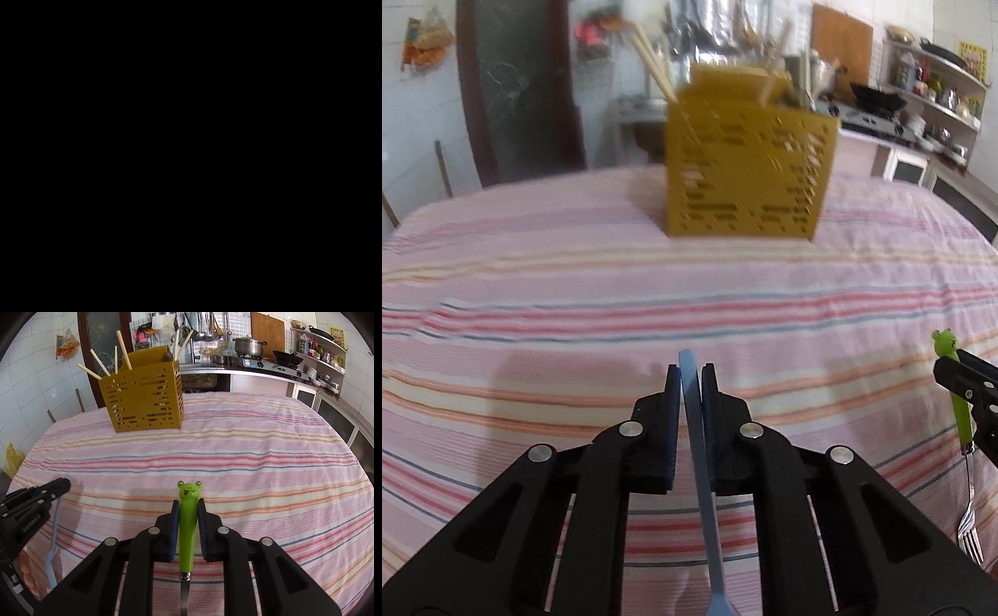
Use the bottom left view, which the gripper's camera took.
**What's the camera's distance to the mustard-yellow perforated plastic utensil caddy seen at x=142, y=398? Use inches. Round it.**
roughly 9 inches

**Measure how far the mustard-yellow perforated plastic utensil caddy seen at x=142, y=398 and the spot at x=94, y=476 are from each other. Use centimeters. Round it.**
roughly 16 centimeters

